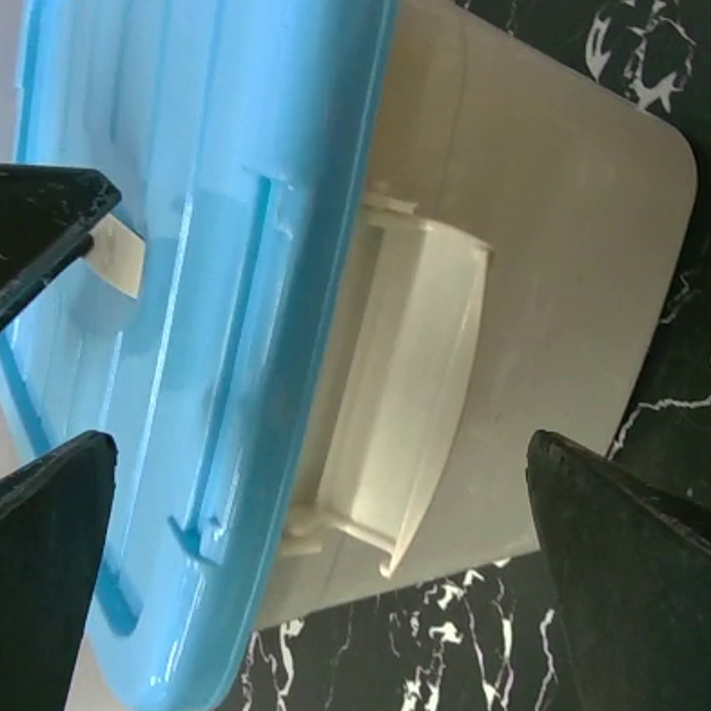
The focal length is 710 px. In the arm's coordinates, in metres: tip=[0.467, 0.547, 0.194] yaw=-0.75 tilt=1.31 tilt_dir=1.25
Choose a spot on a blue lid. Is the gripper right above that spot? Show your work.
Blue lid: at (205, 53)
Where the gripper would land: (429, 456)
Error right in the picture ≈ -0.021 m
Error up in the picture ≈ 0.098 m
Picture right, in the arm's axes = (cos(yaw), sin(yaw)) = (cos(-0.75), sin(-0.75)) = (0.732, -0.682)
Picture up, in the arm's axes = (-sin(yaw), cos(yaw)) = (0.682, 0.732)
Move = error right * picture right + error up * picture up = -0.021 * (0.732, -0.682) + 0.098 * (0.682, 0.732) = (0.051, 0.086) m
Target = tip + move = (0.467, 0.547) + (0.051, 0.086) = (0.518, 0.633) m
Length of the move = sqrt(0.051^2 + 0.086^2) = 0.100 m
Lined up (within 0.02 m)? 0.100 >= 0.02, so no
